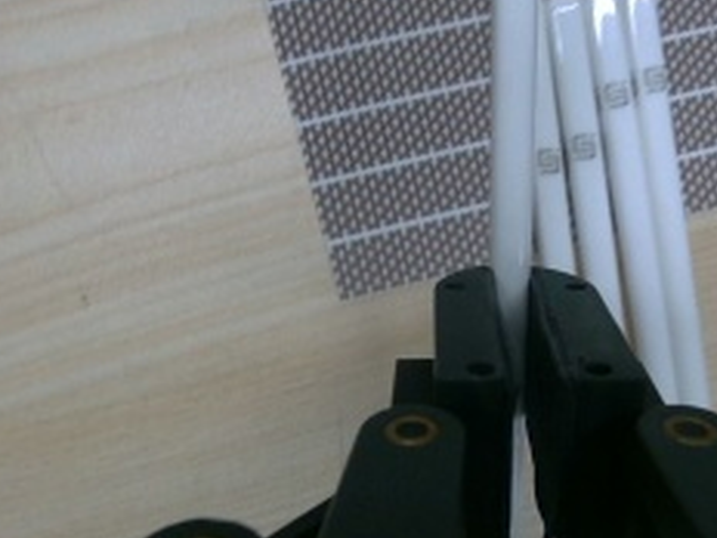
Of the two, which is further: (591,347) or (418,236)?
(418,236)

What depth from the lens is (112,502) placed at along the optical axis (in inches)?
5.99

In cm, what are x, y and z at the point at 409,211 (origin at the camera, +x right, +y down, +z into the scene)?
(1.1, -1.2, 14.4)

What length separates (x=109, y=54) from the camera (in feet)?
0.486

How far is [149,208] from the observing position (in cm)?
14.9

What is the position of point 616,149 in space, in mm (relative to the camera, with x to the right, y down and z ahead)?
(53, -25, 132)

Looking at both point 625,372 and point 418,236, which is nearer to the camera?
point 625,372

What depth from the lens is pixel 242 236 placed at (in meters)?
0.147

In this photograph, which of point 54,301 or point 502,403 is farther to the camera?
point 54,301

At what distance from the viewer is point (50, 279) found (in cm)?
15.1

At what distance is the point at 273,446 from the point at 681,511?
105 millimetres

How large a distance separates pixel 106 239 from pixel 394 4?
78mm

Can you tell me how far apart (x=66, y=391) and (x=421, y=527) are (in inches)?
4.56

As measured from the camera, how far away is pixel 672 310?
0.134 m

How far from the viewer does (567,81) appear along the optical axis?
0.133 meters

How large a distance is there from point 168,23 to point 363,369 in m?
0.083

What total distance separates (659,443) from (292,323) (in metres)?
0.094

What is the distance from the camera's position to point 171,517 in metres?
0.151

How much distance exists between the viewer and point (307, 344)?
0.147m

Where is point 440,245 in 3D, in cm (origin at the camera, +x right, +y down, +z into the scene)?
(1.8, -0.5, 14.3)

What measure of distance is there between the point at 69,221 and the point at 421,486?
114mm
